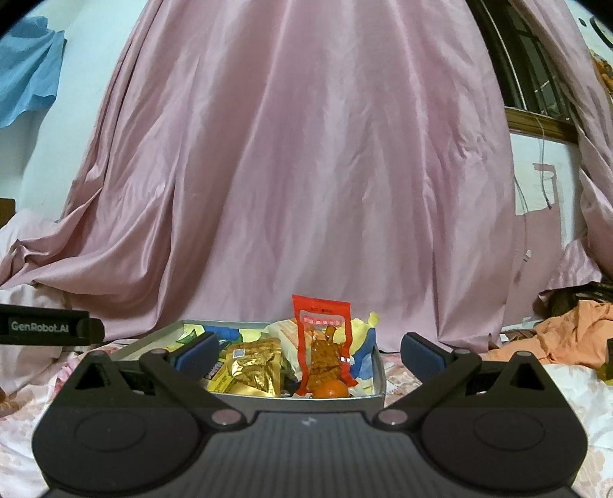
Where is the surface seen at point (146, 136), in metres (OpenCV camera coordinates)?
(-0.399, -0.315, 0.554)

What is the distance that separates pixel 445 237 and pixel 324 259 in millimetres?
270

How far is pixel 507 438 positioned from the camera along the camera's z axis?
40 millimetres

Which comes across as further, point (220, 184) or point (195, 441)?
point (220, 184)

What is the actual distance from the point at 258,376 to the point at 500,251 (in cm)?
53.8

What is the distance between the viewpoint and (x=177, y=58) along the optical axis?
0.55 m

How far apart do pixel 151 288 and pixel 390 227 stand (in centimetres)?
51.0

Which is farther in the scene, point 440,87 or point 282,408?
point 440,87

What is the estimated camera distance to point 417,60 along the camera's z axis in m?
0.56

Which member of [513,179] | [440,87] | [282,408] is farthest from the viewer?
[440,87]

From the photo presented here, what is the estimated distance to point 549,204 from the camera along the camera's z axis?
1.895 ft

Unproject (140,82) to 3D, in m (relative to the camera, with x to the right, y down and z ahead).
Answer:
(-0.423, -0.460, 0.502)

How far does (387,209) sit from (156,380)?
0.55 meters

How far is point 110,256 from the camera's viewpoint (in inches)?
17.08

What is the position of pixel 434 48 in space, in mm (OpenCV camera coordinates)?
(312, -549, 504)

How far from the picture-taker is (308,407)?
0.23 meters

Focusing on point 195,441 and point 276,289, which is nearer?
point 195,441

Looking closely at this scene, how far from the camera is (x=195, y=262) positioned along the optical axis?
603 millimetres

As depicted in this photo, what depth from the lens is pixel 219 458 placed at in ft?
0.14

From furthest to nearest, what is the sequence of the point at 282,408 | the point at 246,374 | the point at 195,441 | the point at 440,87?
the point at 440,87, the point at 246,374, the point at 282,408, the point at 195,441

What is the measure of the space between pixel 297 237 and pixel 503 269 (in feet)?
1.49

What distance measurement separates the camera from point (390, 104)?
0.53 meters

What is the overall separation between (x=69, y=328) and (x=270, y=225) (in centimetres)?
50.2
